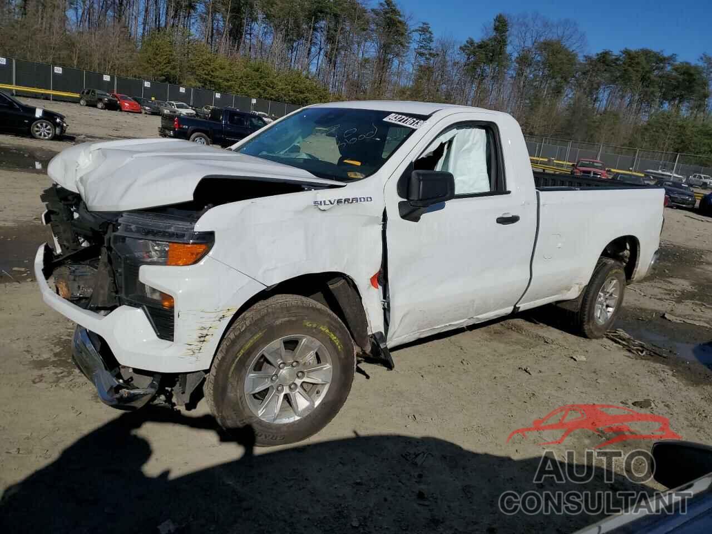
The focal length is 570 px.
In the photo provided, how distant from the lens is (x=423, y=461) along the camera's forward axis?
3.43 metres

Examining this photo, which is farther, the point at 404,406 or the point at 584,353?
the point at 584,353

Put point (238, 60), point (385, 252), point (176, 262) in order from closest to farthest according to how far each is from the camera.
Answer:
point (176, 262), point (385, 252), point (238, 60)

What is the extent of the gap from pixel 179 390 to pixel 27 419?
1.09 metres

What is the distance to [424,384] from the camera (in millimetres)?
4434

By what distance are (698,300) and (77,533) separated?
28.7 ft

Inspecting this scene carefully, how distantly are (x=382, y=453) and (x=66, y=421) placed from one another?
191 centimetres

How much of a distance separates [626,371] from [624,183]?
2101 mm

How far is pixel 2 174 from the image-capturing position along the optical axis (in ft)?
38.0

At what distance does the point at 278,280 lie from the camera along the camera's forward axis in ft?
10.1

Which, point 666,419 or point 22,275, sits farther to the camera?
point 22,275

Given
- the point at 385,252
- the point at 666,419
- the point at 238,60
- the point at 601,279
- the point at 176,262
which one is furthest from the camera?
the point at 238,60

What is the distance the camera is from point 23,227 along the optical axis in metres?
7.68

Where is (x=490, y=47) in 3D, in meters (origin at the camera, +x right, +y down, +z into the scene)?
(15.50, -25.22, 65.25)

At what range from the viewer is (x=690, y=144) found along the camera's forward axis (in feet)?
192

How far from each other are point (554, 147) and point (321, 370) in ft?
167

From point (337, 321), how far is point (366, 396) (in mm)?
980

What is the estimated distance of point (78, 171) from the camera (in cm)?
348

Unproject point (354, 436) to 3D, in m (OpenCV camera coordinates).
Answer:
(-0.01, 1.08, 3.60)

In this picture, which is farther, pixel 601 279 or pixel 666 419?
pixel 601 279

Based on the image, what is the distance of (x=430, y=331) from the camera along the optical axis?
4148mm

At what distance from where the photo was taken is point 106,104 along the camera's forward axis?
43.7 m

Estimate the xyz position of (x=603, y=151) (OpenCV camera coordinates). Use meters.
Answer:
(21.14, -9.85, 48.44)
